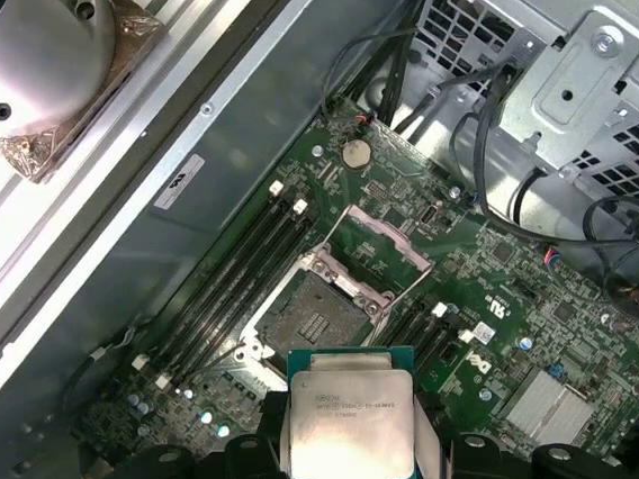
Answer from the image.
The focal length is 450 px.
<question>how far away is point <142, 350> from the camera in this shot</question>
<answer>About 30.7 cm from the camera.</answer>
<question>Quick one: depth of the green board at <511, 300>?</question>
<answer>That's 30.6 cm.</answer>
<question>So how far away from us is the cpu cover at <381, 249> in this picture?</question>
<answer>Its depth is about 31.1 cm.</answer>
